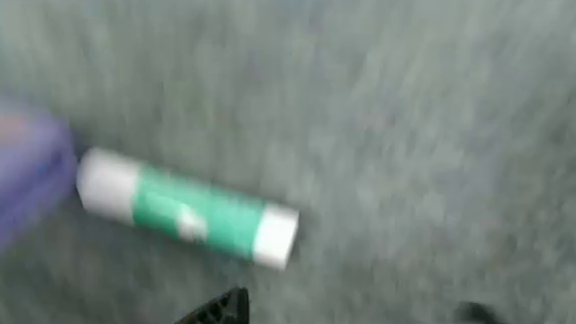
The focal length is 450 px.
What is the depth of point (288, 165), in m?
0.186
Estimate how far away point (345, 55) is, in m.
0.194
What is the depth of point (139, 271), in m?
0.179
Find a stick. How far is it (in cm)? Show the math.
Pixel: (188, 208)
Endpoints: (77, 174), (294, 242)
Span in the image = √((294 − 77)² + (242 − 174)²) = 227 px
Physical span ≈ 8.7 cm
Depth = focal length × physical span / span in the image = 450 × 8.7 / 227 = 17.2 cm
